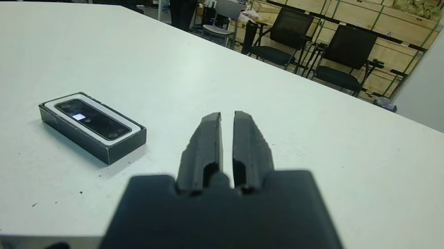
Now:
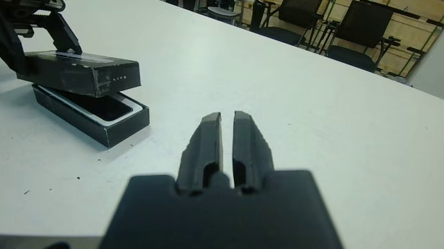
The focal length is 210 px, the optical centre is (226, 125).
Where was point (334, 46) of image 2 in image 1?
[321, 67]
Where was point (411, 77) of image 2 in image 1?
[394, 98]
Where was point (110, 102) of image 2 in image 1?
[111, 123]
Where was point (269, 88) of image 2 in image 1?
[256, 110]
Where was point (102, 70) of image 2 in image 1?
moved
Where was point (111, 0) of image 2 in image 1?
[110, 19]
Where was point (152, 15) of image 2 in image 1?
[150, 35]
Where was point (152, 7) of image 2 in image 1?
[150, 27]
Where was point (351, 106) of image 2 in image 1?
[331, 128]
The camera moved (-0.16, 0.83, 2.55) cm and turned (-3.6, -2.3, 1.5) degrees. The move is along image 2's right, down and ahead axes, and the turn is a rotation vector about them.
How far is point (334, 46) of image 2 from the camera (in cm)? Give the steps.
Same point in image 1: (321, 67)
Lens distortion: small
Without the rotation = (321, 67) rotated by (3.6, 2.3, -1.5) degrees = (332, 49)
Parallax in y = 49 - 46 = 3 px, too small to triangulate
Estimated depth: about 219.5 cm
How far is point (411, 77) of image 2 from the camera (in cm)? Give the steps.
Same point in image 1: (394, 98)
Lens distortion: small
Without the rotation = (394, 98) rotated by (3.6, 2.3, -1.5) degrees = (409, 79)
Parallax in x = 409 - 411 = -2 px, too small to triangulate
Estimated depth: about 206.9 cm
